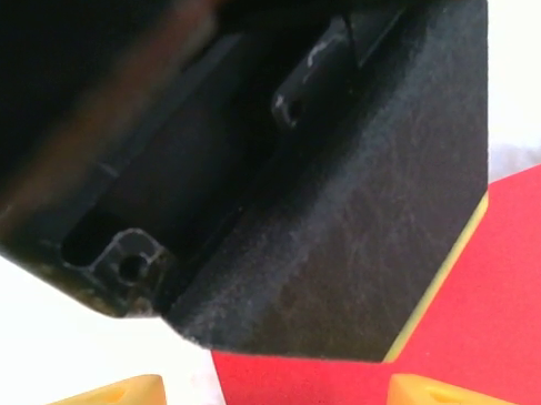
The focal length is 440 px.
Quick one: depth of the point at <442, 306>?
0.141 m

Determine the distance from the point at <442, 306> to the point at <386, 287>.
0.097 m

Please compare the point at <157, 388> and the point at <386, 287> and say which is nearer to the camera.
the point at <386, 287>

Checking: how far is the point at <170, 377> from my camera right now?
0.143 m

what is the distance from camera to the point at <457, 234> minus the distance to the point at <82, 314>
-0.084 m

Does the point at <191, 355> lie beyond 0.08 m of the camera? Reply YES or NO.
YES

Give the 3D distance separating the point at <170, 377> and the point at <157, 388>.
0.062 m

